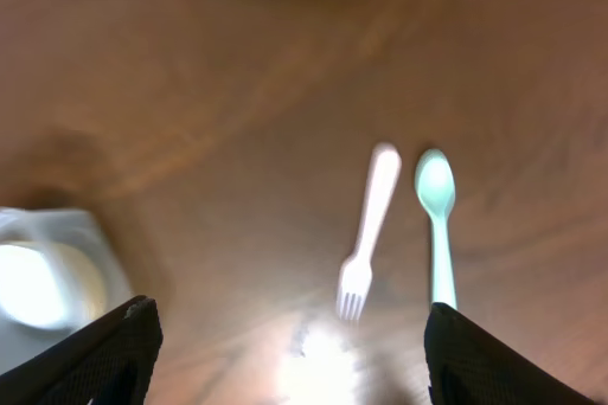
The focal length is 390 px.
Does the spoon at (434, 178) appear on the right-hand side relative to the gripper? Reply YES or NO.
YES
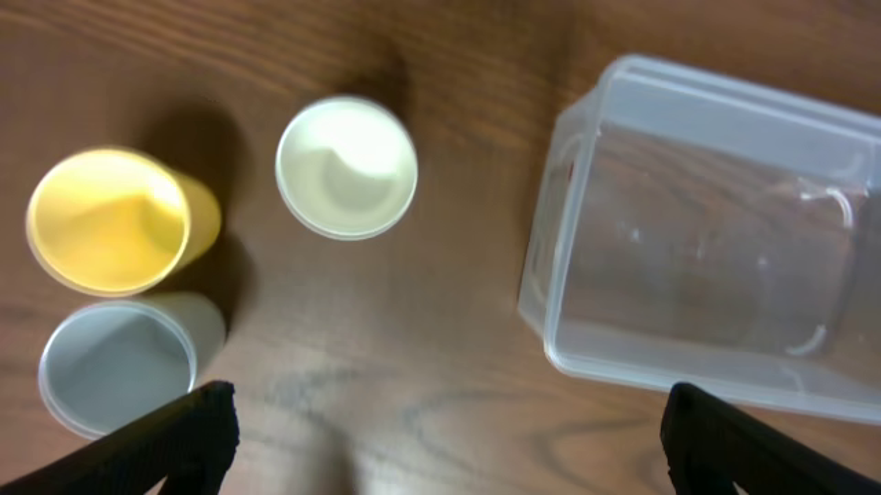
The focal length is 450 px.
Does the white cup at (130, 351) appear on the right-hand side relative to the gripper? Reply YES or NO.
NO
